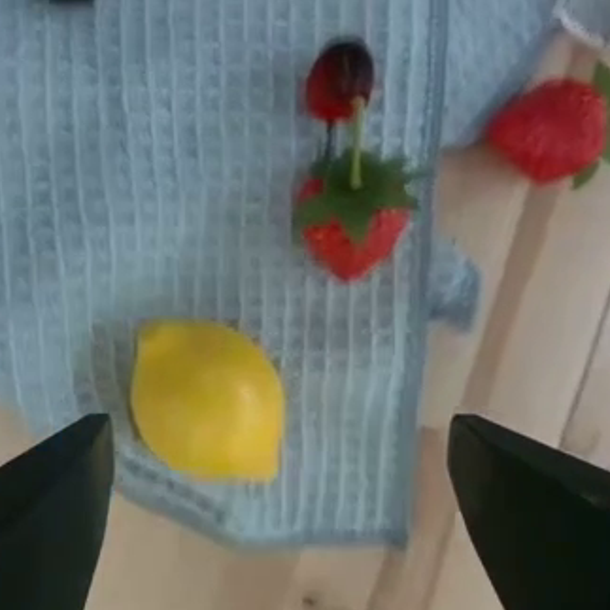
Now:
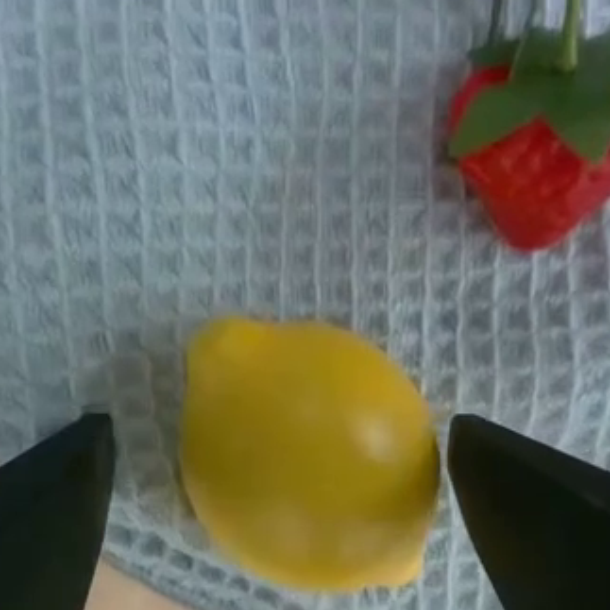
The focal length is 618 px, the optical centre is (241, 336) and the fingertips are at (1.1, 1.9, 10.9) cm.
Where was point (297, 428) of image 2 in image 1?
[202, 385]
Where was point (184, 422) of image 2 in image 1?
[133, 382]
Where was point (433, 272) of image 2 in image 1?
[290, 292]
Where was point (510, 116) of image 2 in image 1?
[320, 213]
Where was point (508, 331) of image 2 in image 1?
[335, 329]
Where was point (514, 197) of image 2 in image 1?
[329, 255]
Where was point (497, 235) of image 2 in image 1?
[328, 270]
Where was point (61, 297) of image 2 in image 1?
[63, 308]
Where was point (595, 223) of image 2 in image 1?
[390, 265]
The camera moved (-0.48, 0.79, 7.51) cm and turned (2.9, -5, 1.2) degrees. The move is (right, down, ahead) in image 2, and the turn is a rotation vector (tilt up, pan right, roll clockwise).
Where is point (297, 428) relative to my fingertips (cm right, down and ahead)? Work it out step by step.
Same point in image 1: (202, 385)
Lens distortion: small
With the camera's turn undone = (202, 385) rotated by (-2.9, 5, -1.2) degrees = (257, 417)
Disparity in x = 257 - 297 = -40 px
Pixels from centre = 257 - 241 = 16 px
Depth = (focal length * move right - pixels from centre * move ahead) / disparity = (618 * (-0.48) - 16 * 7.51) / (-40) = (-296.64 - 120.16) / (-40) = -416.8 / (-40) = 10.4 cm
Right of the camera = (x - centre x) * depth / focal length = (297 - 241) * 10.4 / 618 = 0.9 cm
Down from the camera = (y - centre y) * depth / focal length = (428 - 336) * 10.4 / 618 = 1.5 cm
From the fingertips = (right, down, depth) - fingertips = (0.9, 1.5, 10.4) - (1.1, 1.9, 10.9) = (-0.2, -0.4, -0.5) cm
Is that point where the fingertips would close? yes
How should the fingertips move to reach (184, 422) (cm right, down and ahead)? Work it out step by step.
Same point in image 1: (133, 382)
Lens distortion: small
With the camera's turn undone = (133, 382) rotated by (-2.9, 5, -1.2) degrees = (189, 415)
Disparity in y = 415 - 422 = -7 px, too small to triangulate
Depth: about 10.5 cm
Right of the camera = (x - centre x) * depth / focal length = (184 - 241) * 10.5 / 618 = -1.0 cm
Down from the camera = (y - centre y) * depth / focal length = (422 - 336) * 10.5 / 618 = 1.5 cm
From the fingertips = (right, down, depth) - fingertips = (-1.0, 1.5, 10.5) - (1.1, 1.9, 10.9) = (-2.1, -0.4, -0.4) cm
Is that point where the fingertips would close? maybe
